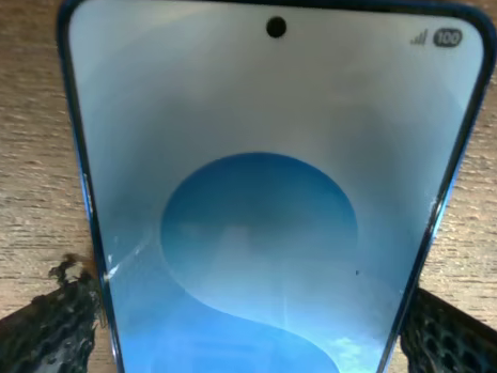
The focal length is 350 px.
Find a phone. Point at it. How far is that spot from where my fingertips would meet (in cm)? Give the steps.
Where the fingertips would meet: at (250, 303), depth ≈ 9.5 cm
Phone: at (276, 106), depth ≈ 6.7 cm
Ahead = object depth - fingertip depth = 6.7 - 9.5 = -2.8 cm
Right of the fingertips ≈ 0.5 cm
Down from the fingertips ≈ -4.8 cm
Distance = sqrt(ahead^2 + right^2 + down^2) = sqrt((-2.8)^2 + 0.5^2 + (-4.8)^2) = 5.6 cm
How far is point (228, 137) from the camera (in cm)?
7.0
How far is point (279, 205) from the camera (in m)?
0.076
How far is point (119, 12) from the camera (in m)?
0.060
